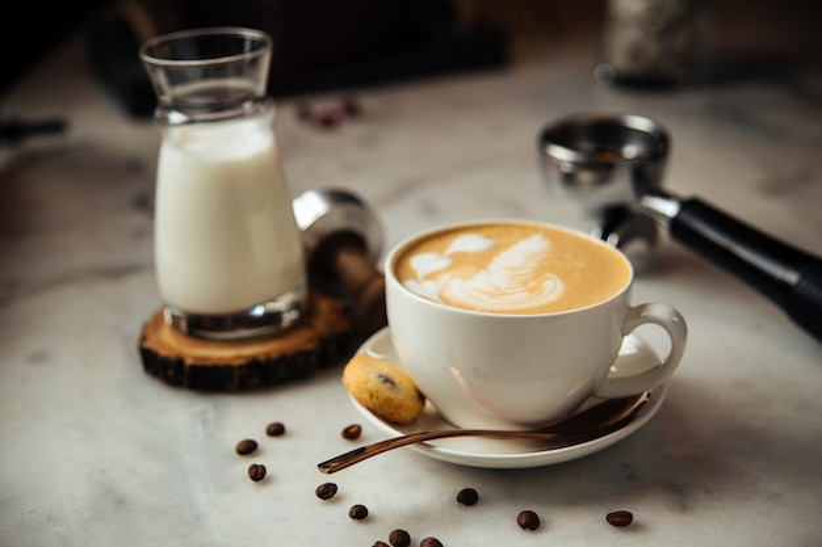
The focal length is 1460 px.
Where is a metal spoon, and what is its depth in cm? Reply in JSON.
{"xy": [553, 433], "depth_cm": 61.0}
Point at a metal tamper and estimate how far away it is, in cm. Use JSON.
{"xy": [346, 251], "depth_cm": 74.9}
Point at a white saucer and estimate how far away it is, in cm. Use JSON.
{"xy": [511, 447], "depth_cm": 60.6}
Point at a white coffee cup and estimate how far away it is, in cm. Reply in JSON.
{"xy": [516, 320], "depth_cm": 58.3}
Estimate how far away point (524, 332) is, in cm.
58.6
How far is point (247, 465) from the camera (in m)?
0.628
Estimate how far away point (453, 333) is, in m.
0.594
